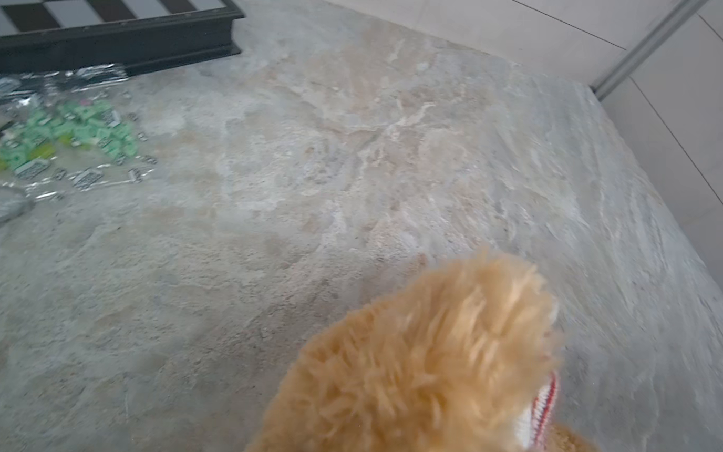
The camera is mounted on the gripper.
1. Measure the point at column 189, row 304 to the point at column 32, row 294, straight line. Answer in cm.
8.6 cm
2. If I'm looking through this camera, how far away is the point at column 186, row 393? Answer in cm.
21.0 cm
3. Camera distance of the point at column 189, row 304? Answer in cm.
23.8 cm
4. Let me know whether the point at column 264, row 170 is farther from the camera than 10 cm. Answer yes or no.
yes
